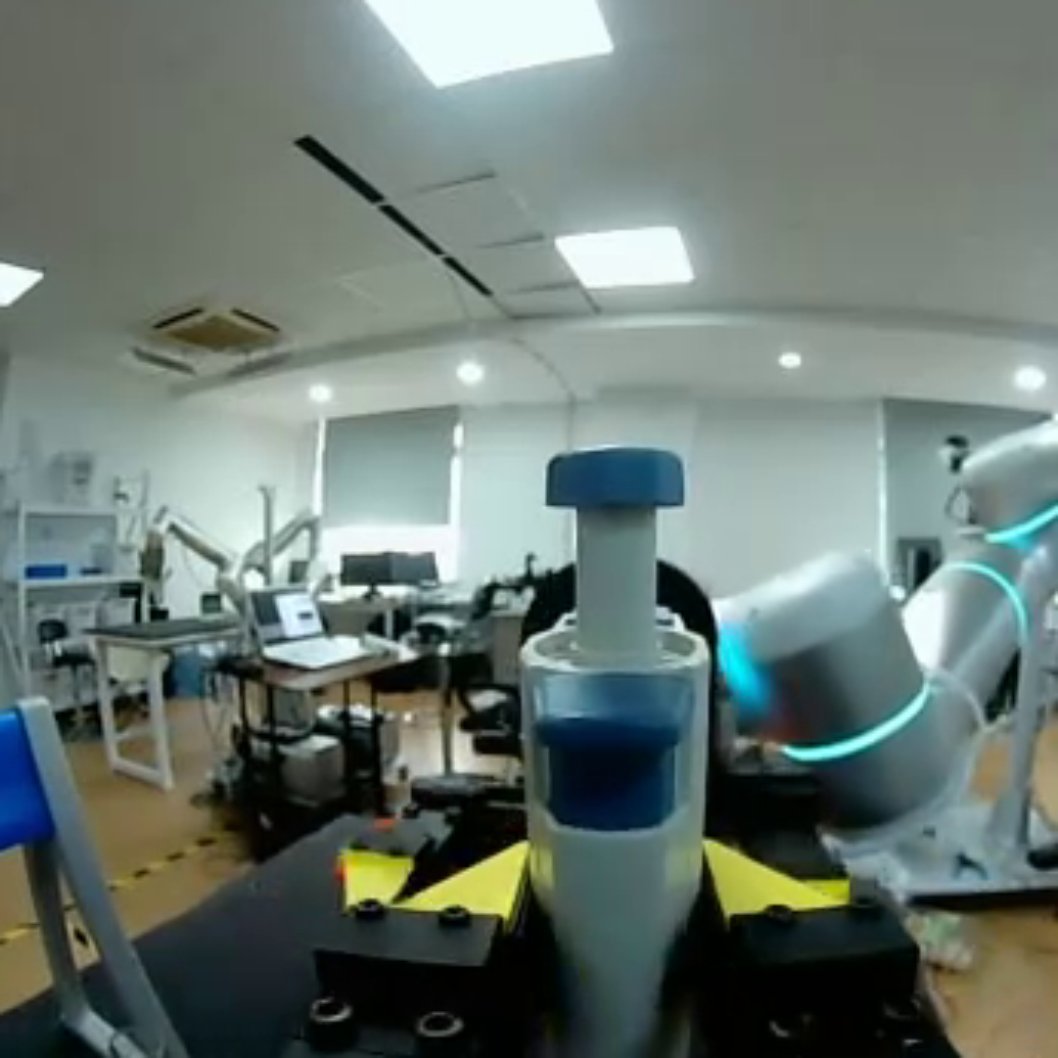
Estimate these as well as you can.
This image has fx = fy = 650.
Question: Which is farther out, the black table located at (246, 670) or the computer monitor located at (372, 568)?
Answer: The computer monitor.

